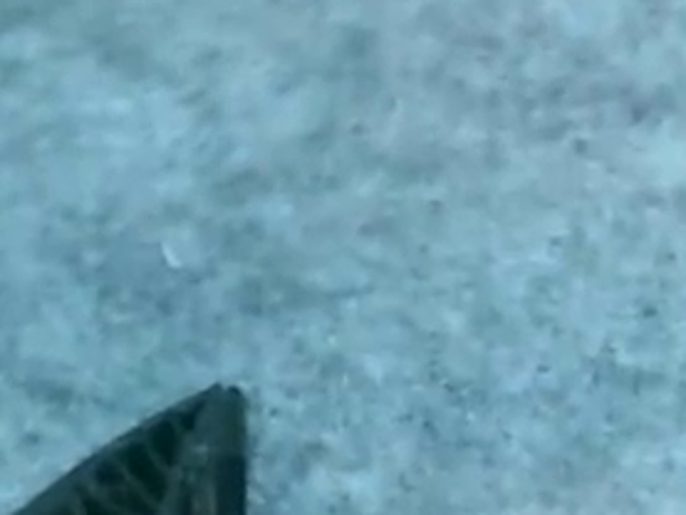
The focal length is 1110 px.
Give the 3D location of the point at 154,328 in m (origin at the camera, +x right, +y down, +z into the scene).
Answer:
(-0.019, 0.007, 0.116)

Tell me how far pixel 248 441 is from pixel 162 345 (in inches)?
0.54

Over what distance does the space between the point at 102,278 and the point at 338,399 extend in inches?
1.09

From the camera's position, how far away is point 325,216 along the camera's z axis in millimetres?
116

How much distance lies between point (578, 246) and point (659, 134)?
0.048 feet

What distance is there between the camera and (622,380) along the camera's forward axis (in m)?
0.122

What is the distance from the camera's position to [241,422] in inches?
4.59

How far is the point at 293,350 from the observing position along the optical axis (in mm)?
118

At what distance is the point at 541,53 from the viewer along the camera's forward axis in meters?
0.117

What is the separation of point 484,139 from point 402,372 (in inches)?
1.03

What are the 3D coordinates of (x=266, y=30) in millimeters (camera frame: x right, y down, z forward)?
(-8, -23, 114)

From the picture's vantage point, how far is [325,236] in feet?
0.383

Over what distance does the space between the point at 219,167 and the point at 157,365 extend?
0.022 meters

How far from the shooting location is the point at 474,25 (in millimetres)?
116

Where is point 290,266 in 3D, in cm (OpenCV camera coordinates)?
(-0.5, 0.1, 11.7)

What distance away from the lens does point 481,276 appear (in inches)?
4.69

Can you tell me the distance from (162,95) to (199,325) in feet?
0.079

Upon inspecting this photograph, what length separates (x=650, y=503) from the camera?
4.88 inches
